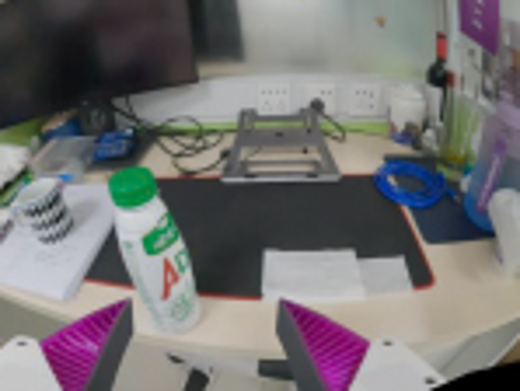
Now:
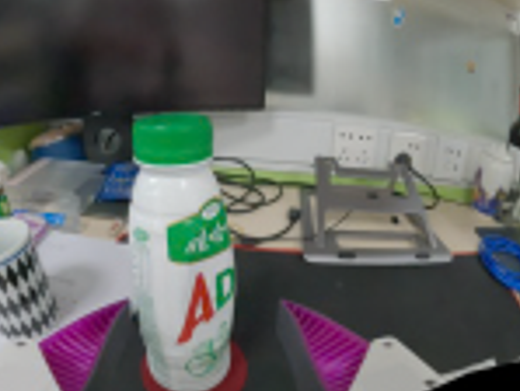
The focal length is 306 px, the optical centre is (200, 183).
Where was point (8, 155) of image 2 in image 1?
[27, 140]
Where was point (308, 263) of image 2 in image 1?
[222, 183]
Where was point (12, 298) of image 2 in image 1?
[50, 217]
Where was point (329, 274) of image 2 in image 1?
[236, 189]
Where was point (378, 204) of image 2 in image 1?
[284, 140]
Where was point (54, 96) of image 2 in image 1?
[53, 96]
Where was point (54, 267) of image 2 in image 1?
[70, 203]
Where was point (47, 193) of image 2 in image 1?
[59, 162]
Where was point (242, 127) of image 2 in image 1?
[189, 94]
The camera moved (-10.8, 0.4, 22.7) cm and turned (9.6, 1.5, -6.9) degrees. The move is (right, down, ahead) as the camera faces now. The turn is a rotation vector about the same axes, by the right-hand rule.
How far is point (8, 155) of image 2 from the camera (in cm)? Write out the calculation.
In image 1: (27, 140)
Lens distortion: too large to triangulate
Estimated depth ≈ 54.8 cm
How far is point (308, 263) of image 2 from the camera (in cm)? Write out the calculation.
In image 1: (222, 183)
Lens distortion: too large to triangulate
Estimated depth ≈ 35.1 cm
